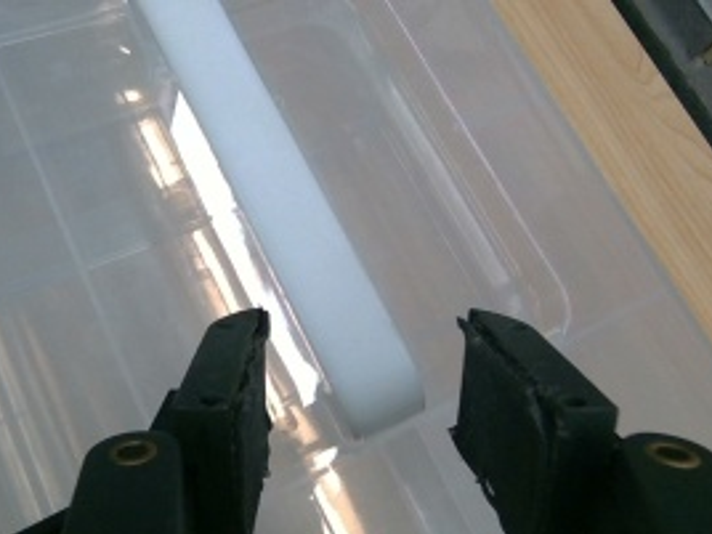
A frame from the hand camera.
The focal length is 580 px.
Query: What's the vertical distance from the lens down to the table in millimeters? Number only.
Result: 299
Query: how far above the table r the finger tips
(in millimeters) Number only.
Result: 193
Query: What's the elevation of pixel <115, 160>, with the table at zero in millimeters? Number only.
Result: 0
